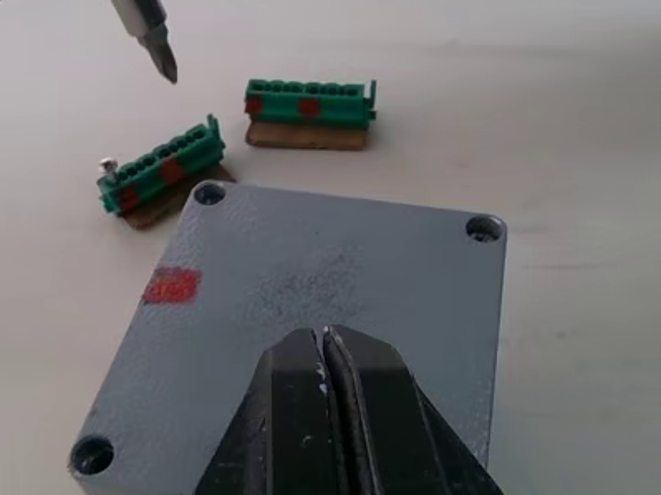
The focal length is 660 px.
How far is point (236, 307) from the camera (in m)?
0.125
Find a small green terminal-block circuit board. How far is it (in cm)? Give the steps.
Position in the image: (126, 189)
Endpoints: (103, 201), (220, 135)
Span in the image = √((220 - 103)² + (201 - 135)²) = 134 px
Actual span ≈ 4.4 cm
Depth = focal length · actual span / span in the image = 660 · 4.4 / 134 = 21.7 cm
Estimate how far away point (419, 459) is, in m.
0.064
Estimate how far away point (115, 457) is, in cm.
10.9
